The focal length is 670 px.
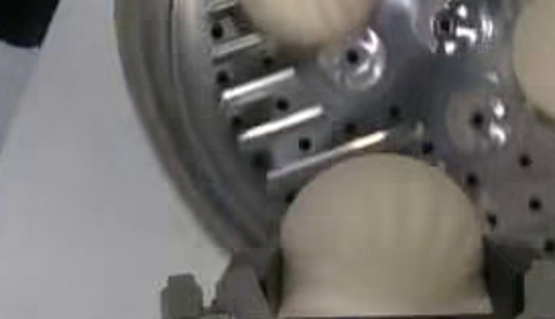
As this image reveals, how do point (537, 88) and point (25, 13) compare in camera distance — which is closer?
point (537, 88)

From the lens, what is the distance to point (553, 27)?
0.30m

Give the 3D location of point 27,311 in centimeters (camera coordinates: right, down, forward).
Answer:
(-17.5, 10.7, 51.2)

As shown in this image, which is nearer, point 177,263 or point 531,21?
point 531,21

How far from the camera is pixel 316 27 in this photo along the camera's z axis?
31.7 centimetres

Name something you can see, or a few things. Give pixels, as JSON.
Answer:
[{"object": "bun", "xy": [383, 236]}]

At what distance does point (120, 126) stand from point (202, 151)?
0.19 m

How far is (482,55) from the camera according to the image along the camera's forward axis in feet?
1.09

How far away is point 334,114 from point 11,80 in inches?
32.60

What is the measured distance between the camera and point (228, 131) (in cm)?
34.6

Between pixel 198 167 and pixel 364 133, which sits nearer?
pixel 198 167

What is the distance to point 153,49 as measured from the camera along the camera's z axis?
30.5 cm

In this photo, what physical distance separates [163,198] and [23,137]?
0.365ft

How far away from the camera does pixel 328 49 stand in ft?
1.12

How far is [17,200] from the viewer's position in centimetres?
51.4

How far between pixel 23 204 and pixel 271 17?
28.2cm

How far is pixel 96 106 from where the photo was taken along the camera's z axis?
509mm

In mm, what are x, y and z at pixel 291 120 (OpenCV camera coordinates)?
(8, -20, 345)
